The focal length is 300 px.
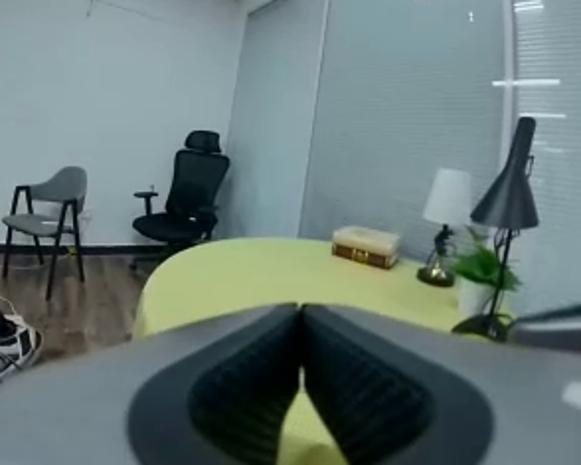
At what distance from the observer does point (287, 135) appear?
1.923 meters

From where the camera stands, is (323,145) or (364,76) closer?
(364,76)

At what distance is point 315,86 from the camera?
168.8 centimetres

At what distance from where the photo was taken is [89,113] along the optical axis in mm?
1989

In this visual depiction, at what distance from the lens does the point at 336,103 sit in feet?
5.159

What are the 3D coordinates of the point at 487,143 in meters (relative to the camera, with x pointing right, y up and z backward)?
(0.775, 0.312, -1.005)

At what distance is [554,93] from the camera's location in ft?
2.573

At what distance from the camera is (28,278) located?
1.744 metres

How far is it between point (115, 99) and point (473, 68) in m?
2.509

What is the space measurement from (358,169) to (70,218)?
2.252 metres

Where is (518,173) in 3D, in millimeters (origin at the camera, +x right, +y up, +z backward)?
(476, 99, -525)

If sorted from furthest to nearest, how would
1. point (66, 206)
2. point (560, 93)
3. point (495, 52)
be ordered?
point (66, 206), point (495, 52), point (560, 93)

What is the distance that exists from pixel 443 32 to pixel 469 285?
1096 millimetres

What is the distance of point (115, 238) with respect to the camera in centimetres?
245.6

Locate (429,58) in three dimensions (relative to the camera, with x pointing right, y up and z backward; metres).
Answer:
(0.649, 0.762, -1.119)

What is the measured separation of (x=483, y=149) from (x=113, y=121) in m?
2.555

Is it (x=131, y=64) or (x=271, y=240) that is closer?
(x=271, y=240)

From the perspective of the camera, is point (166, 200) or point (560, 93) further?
point (166, 200)

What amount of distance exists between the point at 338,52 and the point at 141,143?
1.798 m

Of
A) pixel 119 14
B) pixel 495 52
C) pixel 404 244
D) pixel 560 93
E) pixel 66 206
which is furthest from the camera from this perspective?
pixel 119 14

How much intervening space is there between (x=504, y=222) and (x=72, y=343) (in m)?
1.851

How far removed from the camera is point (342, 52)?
149.4cm

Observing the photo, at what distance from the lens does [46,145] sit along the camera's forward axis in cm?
187.8
